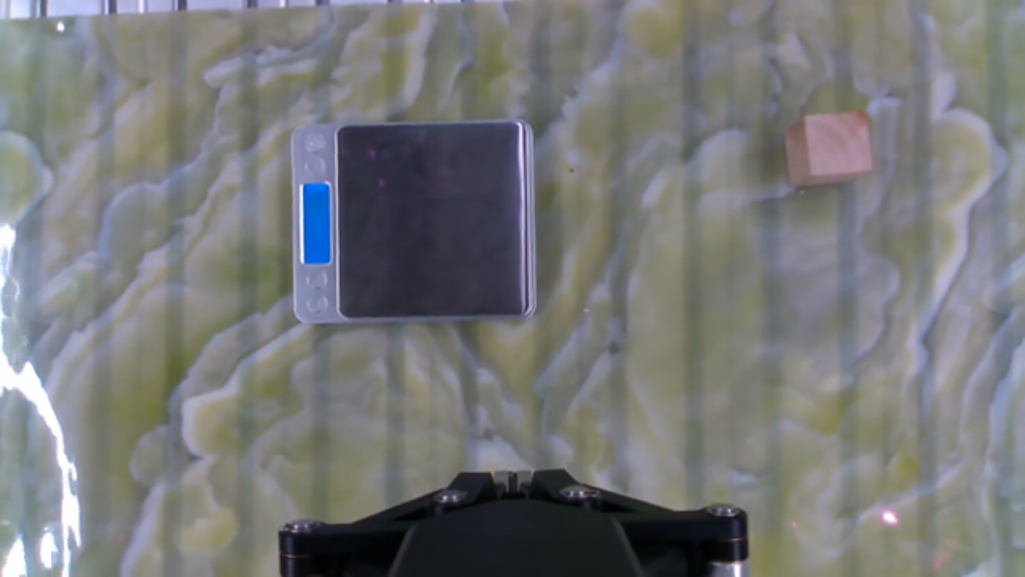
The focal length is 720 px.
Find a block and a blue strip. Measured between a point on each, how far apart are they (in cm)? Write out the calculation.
Block: pixel (827, 138), depth ≈ 35.6 cm
Blue strip: pixel (314, 191), depth ≈ 38.4 cm
Offset across the image ≈ 26.0 cm
Depth offset = 38.4 - 35.6 = 2.8 cm
Total distance = √(offset across the image² + depth offset²) = √(26.0² + 2.8²) = 26.2 cm
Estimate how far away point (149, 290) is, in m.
0.398
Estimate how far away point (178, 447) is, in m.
0.396
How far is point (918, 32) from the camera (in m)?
0.387
